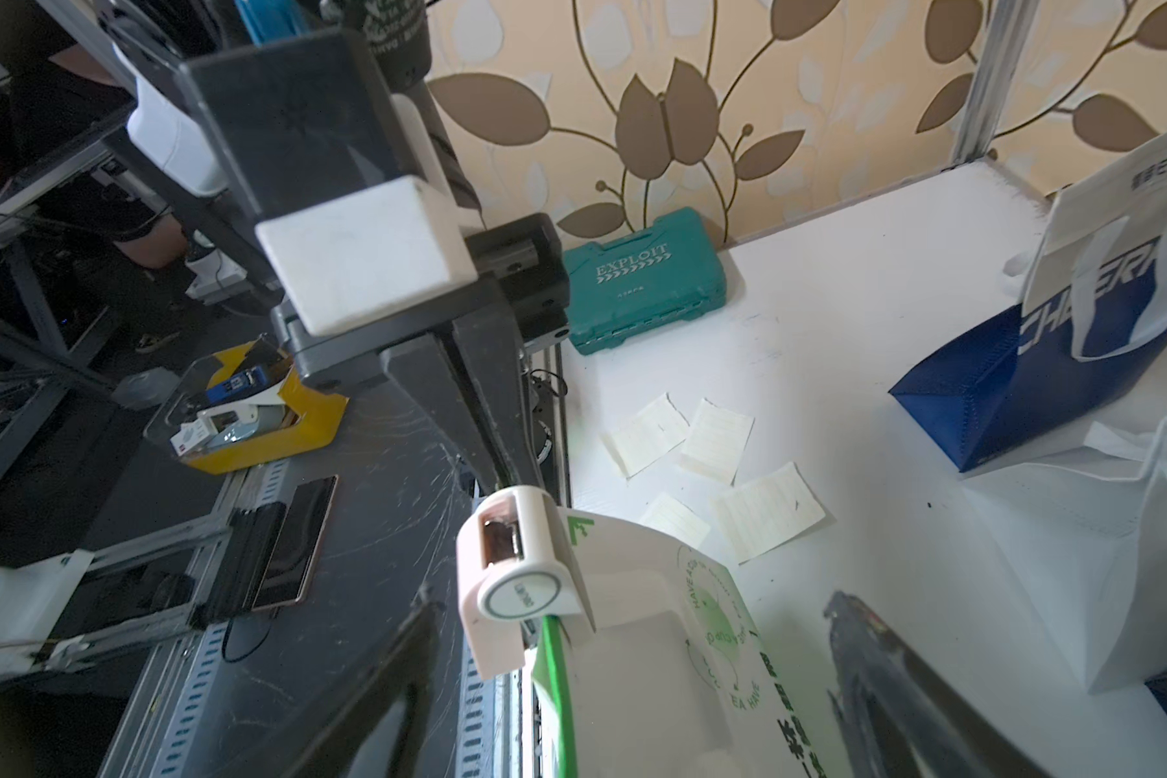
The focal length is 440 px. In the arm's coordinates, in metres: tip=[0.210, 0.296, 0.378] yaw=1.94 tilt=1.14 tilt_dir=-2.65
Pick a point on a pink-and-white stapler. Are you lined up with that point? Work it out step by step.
Pink-and-white stapler: at (519, 585)
Spot straight below the gripper: (735, 715)
Offset right in the picture ≈ -0.039 m
Offset up in the picture ≈ 0.016 m
Picture right, in the arm's axes = (cos(yaw), sin(yaw)) = (cos(1.94), sin(1.94)) = (-0.361, 0.933)
Picture up, in the arm's axes = (-sin(yaw), cos(yaw)) = (-0.933, -0.361)
Move = offset right × picture right + offset up × picture up = -0.039 × (-0.361, 0.933) + 0.016 × (-0.933, -0.361) = (-0.001, -0.042) m
New position = tip + move = (0.210, 0.296) + (-0.001, -0.042) = (0.209, 0.254) m
Length of the move = √((-0.001)² + (-0.042)²) = 0.042 m
Lined up (within 0.02 m)? 0.042 ≥ 0.02, so no
